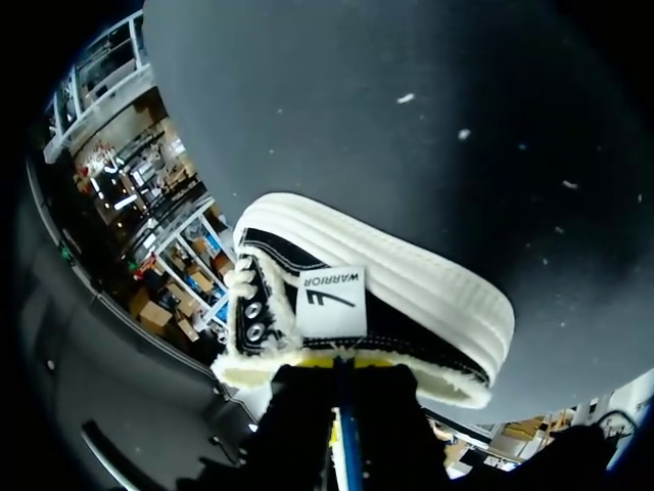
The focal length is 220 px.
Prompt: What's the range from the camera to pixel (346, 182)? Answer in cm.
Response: approximately 11.0 centimeters

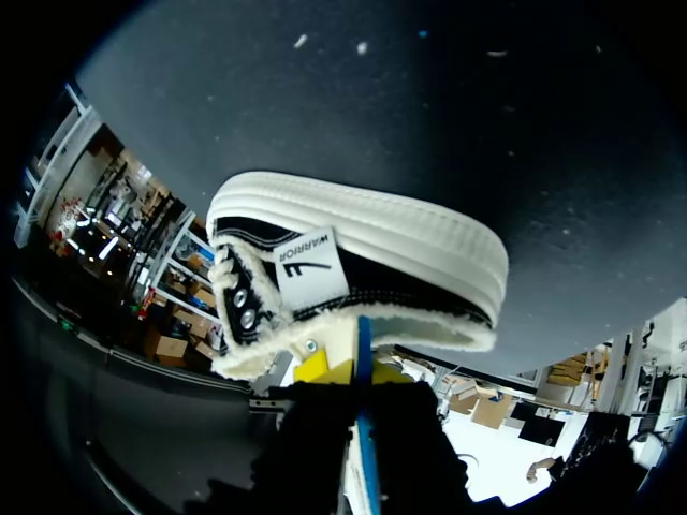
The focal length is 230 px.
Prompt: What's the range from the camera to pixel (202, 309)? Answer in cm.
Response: approximately 236.0 centimeters

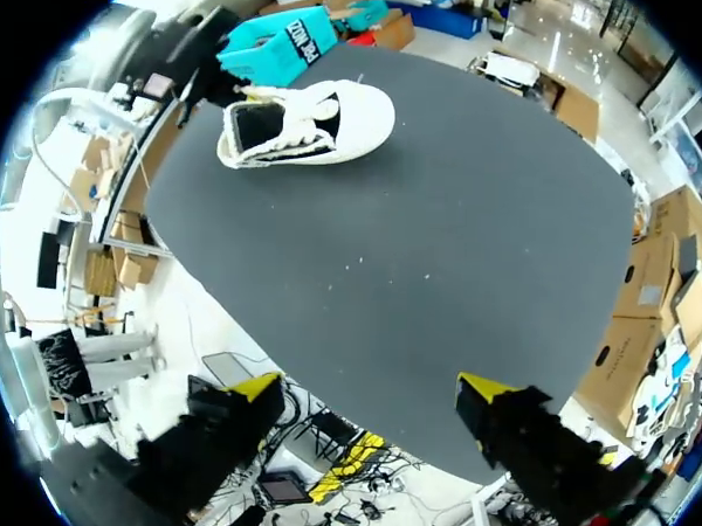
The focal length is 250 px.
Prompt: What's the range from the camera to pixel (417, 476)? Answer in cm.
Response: approximately 89.7 centimeters

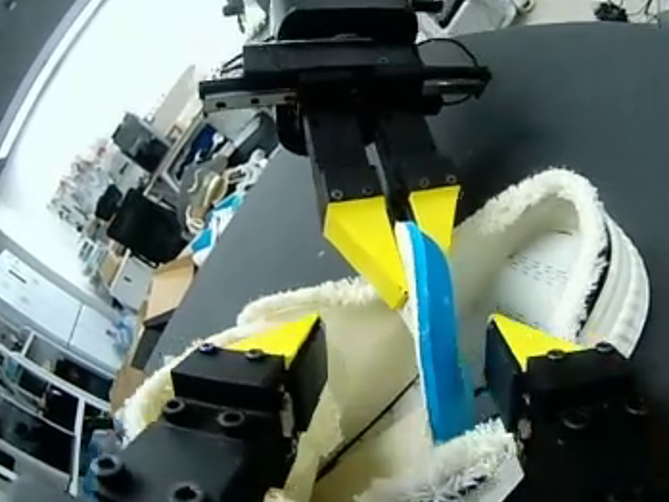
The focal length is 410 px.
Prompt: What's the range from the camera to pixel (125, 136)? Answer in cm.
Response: approximately 391.2 centimeters

